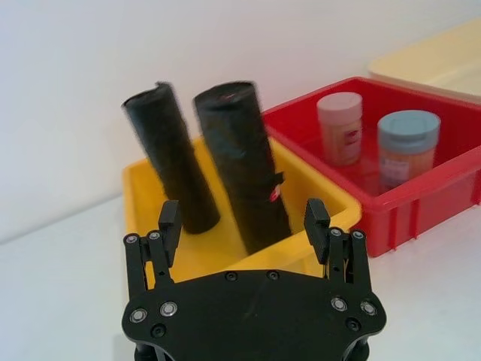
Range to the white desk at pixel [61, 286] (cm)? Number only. 32.1
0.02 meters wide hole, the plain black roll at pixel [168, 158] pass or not No.
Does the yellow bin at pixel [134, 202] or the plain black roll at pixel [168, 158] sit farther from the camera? yellow bin
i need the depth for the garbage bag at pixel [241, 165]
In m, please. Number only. 0.216
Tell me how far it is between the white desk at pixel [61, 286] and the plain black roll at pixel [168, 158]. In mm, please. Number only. 194
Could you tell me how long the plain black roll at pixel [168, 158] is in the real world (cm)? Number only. 15.8
